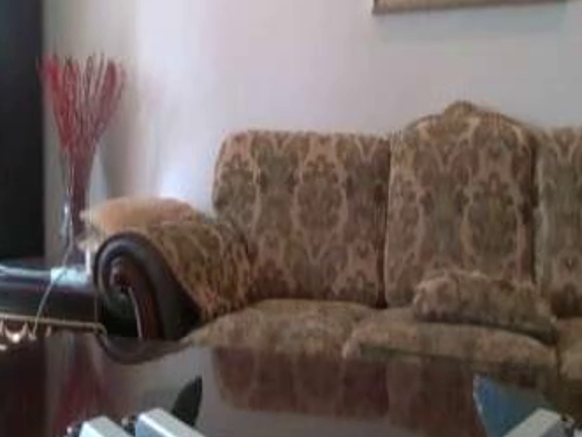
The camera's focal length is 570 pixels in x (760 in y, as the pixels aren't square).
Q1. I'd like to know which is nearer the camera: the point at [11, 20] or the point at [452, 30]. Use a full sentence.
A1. In the depth comparison of the point at [11, 20] and the point at [452, 30], the closer one is the point at [452, 30].

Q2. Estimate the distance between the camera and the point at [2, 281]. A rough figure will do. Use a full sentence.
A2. In camera coordinates, the point at [2, 281] has a depth of 2.2 m.

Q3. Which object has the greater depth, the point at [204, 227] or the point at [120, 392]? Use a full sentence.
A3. Of the point at [204, 227] and the point at [120, 392], the more distant from the viewpoint is the point at [204, 227].

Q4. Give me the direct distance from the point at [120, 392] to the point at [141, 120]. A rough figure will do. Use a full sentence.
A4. Measured in 3D, the distance from the point at [120, 392] to the point at [141, 120] is 2.0 m.

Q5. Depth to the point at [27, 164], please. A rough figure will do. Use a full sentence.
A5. The point at [27, 164] appears at a camera distance of 3.0 m.

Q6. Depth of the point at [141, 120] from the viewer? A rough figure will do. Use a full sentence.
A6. Measured from the camera, the point at [141, 120] is 2.9 m away.

